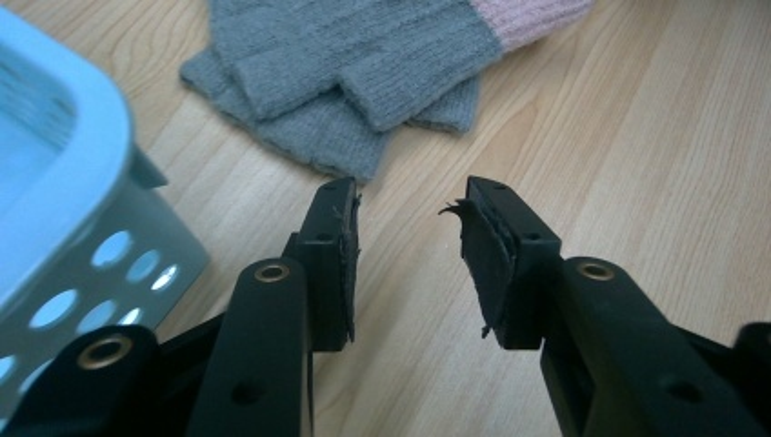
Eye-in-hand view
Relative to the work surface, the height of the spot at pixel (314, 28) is 15 mm.
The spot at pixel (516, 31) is 24 mm above the work surface.
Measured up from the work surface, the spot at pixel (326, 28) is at 16 mm.
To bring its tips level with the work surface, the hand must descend 37 mm.
